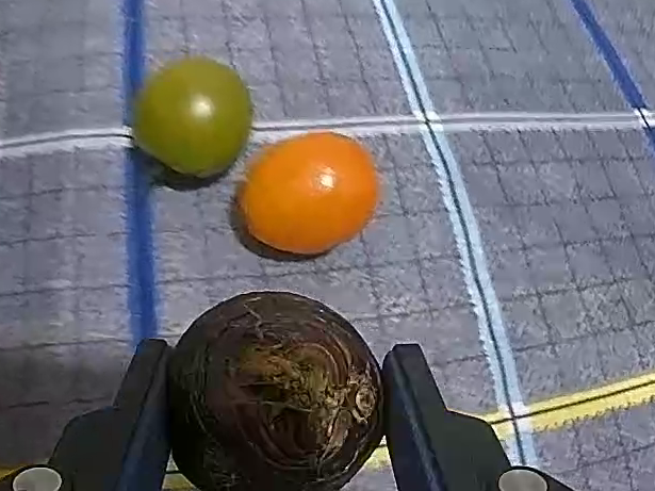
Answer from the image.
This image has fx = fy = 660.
> How wide should I open the fingers to get around the green fruit at (194, 105)?
A: 1.4 in B: 0.5 in C: 0.8 in
A
> How far apart, point to point, are the dark wrinkled fruit at (276, 408) and the green fruit at (194, 105)?
A: 2.0 in B: 4.2 in
B
> Say which is nearer to the lens: the dark wrinkled fruit at (276, 408) or the green fruit at (194, 105).
A: the green fruit B: the dark wrinkled fruit
B
